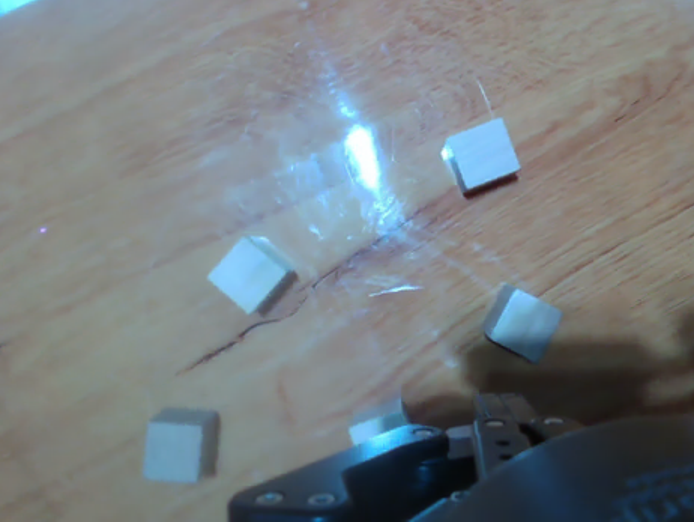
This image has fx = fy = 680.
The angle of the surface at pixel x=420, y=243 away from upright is 90°.
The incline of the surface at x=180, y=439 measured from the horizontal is 1°.
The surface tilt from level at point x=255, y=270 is 1°.
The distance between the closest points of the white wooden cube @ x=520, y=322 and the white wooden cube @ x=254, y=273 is 10.3 centimetres.
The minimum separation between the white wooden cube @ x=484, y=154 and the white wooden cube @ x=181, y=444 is 18.0 centimetres.
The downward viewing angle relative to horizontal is 85°.
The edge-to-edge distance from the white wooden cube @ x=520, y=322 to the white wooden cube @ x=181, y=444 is 15.2 centimetres.
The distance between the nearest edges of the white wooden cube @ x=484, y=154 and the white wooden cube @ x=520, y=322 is 5.3 centimetres.
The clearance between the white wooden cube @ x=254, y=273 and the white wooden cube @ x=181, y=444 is 6.1 centimetres.
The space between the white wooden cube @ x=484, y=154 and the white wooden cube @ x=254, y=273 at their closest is 9.7 centimetres.
